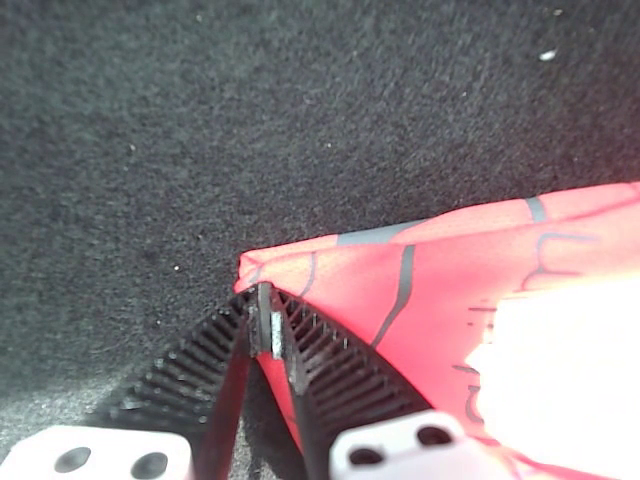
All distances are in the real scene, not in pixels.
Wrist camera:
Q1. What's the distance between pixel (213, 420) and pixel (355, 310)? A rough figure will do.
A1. 5cm

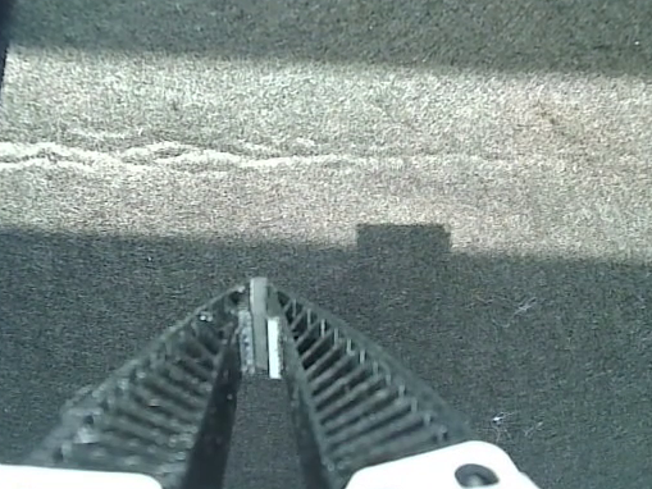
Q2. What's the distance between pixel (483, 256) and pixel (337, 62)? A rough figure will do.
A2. 10cm

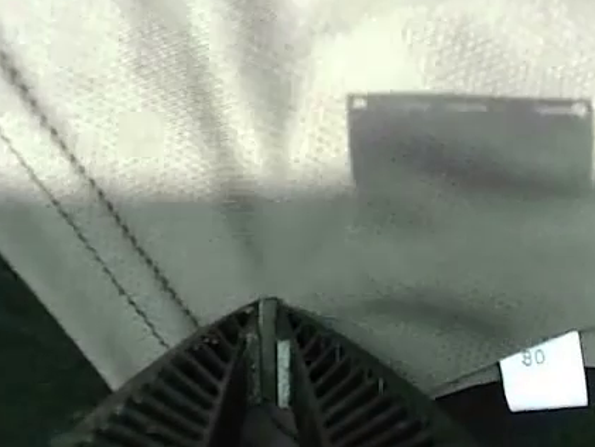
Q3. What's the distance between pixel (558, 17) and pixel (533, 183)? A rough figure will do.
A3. 3cm

